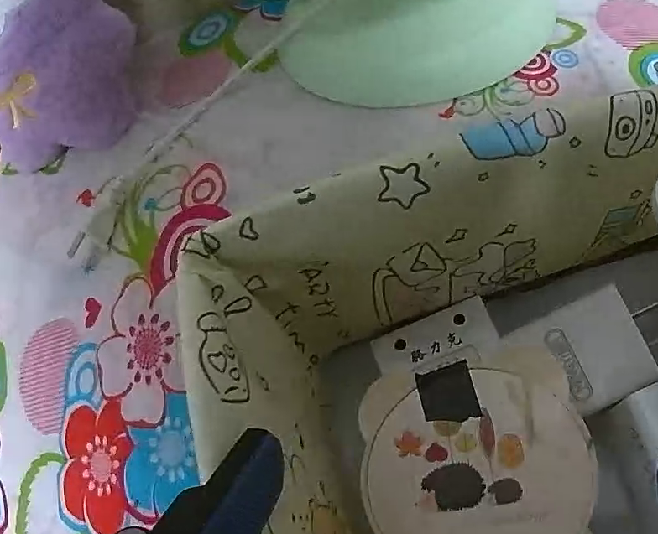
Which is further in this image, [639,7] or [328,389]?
[639,7]

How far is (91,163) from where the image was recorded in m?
0.324

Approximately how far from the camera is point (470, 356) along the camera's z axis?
0.167m

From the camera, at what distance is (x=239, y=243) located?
0.449ft

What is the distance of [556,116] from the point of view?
120mm

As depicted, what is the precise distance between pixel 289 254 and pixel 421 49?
17.1cm

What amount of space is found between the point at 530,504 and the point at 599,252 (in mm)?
98

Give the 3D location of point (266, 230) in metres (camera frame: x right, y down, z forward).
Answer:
(-0.017, -0.010, 0.136)

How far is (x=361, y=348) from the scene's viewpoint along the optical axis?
19.6cm

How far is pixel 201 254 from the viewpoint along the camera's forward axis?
0.136 meters

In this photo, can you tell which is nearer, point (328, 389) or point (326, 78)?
point (328, 389)

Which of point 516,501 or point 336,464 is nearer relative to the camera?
point 516,501

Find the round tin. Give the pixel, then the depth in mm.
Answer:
(479, 486), 139 mm

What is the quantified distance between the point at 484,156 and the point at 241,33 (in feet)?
0.900

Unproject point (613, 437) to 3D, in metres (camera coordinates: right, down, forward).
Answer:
(0.092, 0.057, 0.145)

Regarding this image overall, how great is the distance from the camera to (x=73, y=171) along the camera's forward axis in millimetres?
327

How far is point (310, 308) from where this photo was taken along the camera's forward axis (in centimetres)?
17.1

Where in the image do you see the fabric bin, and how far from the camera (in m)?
(429, 214), 0.135 m

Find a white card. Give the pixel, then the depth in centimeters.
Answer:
[437,344], 17.3 centimeters

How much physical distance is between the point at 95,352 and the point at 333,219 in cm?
18.5
